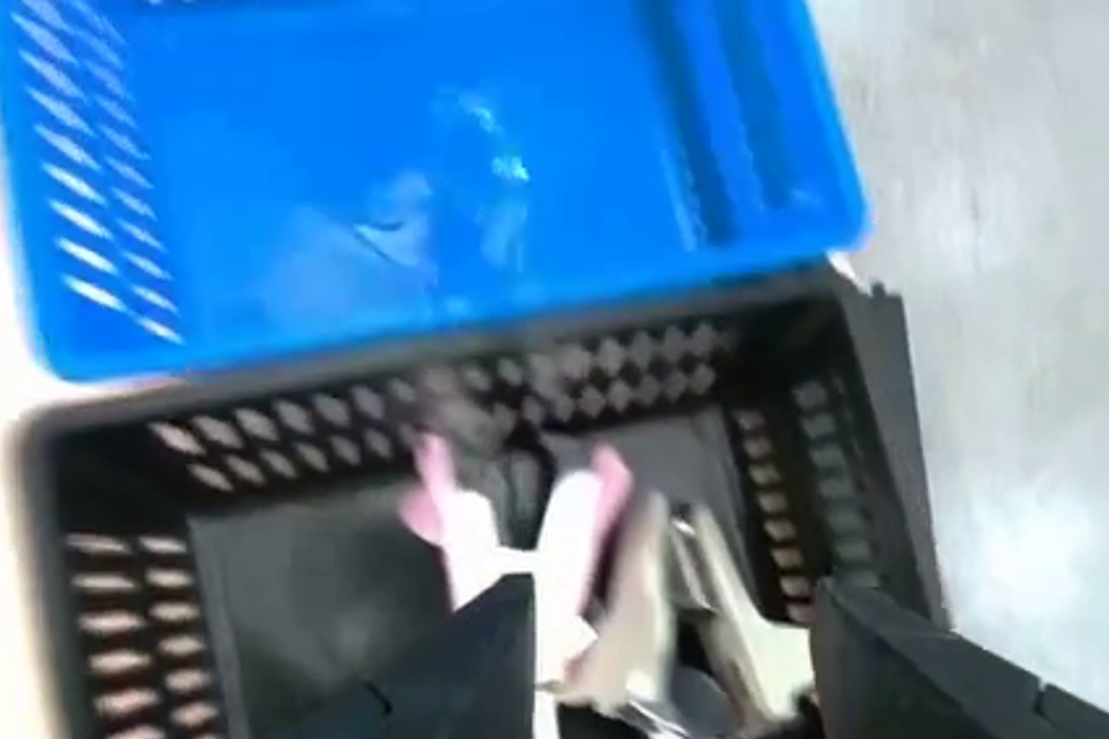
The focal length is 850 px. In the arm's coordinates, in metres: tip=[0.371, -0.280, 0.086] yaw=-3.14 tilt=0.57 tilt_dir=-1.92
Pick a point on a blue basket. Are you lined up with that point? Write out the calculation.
Blue basket: at (318, 174)
Going straight down, the gripper lands at: (567, 620)
Error right in the picture ~ -0.060 m
Error up in the picture ~ 0.104 m
Picture right, in the arm's axes = (cos(yaw), sin(yaw)) = (cos(-3.14), sin(-3.14)) = (-1.000, -0.002)
Picture up, in the arm's axes = (-sin(yaw), cos(yaw)) = (0.002, -1.000)
Move = error right * picture right + error up * picture up = -0.060 * (-1.000, -0.002) + 0.104 * (0.002, -1.000) = (0.060, -0.104) m
Target = tip + move = (0.371, -0.280) + (0.060, -0.104) = (0.431, -0.384) m
Distance to move = sqrt(0.060**2 + (-0.104)**2) = 0.120 m
Lined up (within 0.02 m)? 0.120 >= 0.02, so no
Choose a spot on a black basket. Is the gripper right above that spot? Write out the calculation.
Black basket: at (218, 483)
Going straight down, the gripper lands at: (567, 620)
Error right in the picture ~ -0.073 m
Error up in the picture ~ 0.027 m
Picture right, in the arm's axes = (cos(yaw), sin(yaw)) = (cos(-3.14), sin(-3.14)) = (-1.000, -0.002)
Picture up, in the arm's axes = (-sin(yaw), cos(yaw)) = (0.002, -1.000)
Move = error right * picture right + error up * picture up = -0.073 * (-1.000, -0.002) + 0.027 * (0.002, -1.000) = (0.073, -0.027) m
Target = tip + move = (0.371, -0.280) + (0.073, -0.027) = (0.444, -0.307) m
Distance to move = sqrt(0.073**2 + (-0.027)**2) = 0.078 m
Lined up (within 0.02 m)? 0.078 >= 0.02, so no
